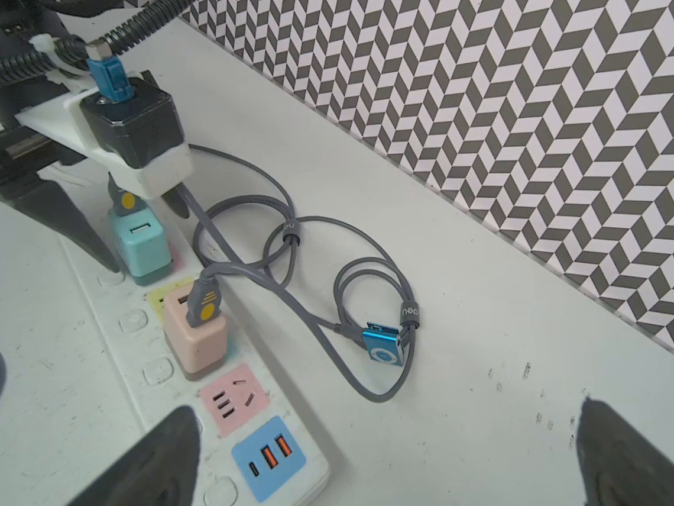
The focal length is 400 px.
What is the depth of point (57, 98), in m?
0.21
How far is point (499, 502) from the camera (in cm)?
30.3
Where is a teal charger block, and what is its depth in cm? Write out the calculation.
Position in the image: (141, 238)
Edges: (132, 213), (154, 280)
Size in the image = √((154 − 132)² + (280 − 213)²) = 71 px
Physical size ≈ 5.4 cm
Distance = focal length × physical size / size in the image = 400 × 5.4 / 71 = 30.4 cm
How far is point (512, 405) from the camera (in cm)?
37.1
